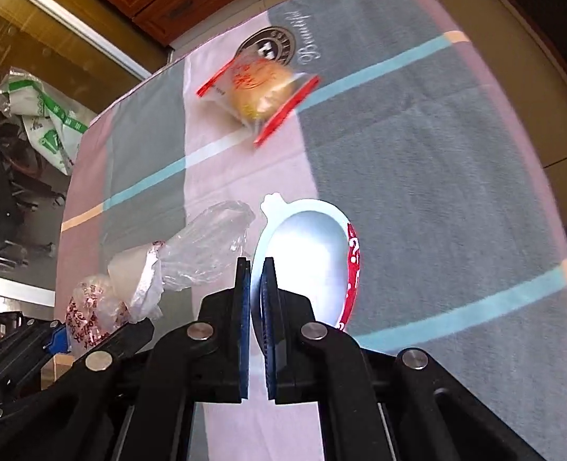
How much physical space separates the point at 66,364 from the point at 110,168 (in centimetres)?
27.2

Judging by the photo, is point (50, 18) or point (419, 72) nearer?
point (419, 72)

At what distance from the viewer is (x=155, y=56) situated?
1.224 metres

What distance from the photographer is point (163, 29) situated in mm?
1140

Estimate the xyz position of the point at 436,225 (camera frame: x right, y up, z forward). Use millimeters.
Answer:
(103, 1, 202)

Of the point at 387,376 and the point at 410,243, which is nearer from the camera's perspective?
the point at 387,376

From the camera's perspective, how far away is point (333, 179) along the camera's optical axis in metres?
0.246

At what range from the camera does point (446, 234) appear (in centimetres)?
19.7

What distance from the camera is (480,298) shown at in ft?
0.582

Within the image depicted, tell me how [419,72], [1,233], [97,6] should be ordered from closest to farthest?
1. [419,72]
2. [97,6]
3. [1,233]

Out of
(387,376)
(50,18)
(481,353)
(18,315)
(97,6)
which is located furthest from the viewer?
(97,6)

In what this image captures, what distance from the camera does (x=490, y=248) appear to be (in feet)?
0.592

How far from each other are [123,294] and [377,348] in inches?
6.24

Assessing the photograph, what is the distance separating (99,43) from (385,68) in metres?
1.135

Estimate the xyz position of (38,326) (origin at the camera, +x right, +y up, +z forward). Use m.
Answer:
(-0.160, -0.071, 0.165)

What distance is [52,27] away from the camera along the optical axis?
72.0 centimetres

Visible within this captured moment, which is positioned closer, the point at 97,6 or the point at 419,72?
the point at 419,72

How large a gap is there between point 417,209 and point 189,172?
22.4 centimetres

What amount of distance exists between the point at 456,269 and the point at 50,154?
1.337 meters

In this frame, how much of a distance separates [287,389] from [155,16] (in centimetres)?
145.2

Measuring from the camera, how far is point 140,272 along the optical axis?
13.4 cm

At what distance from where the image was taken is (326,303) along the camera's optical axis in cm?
14.6

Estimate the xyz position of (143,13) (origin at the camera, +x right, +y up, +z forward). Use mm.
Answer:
(-573, 887, 1035)
